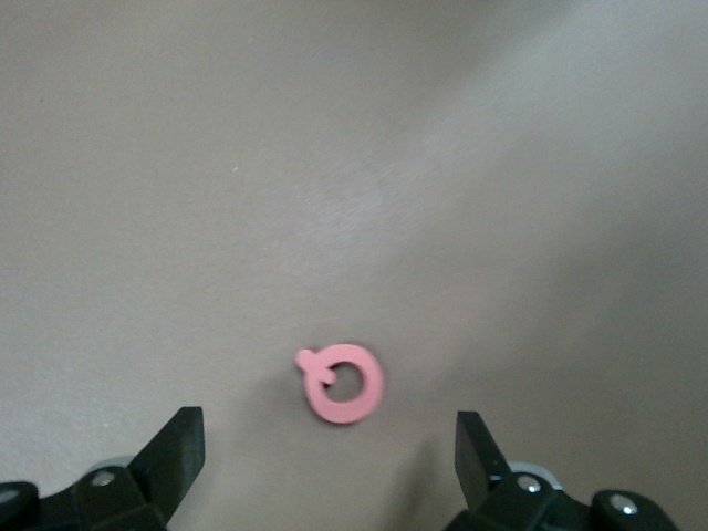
Determine the additional camera distance of pixel (456, 186) over pixel (469, 436).
A) 5.7 cm B) 4.0 cm C) 8.0 cm D) 11.3 cm
=> C
How far are pixel (456, 186) and pixel (206, 410) from each other?
A) 23.6 cm B) 15.4 cm
=> B
Which is at a greater distance from the camera, pixel (96, 227) or pixel (635, 63)?
A) pixel (96, 227) B) pixel (635, 63)
=> B
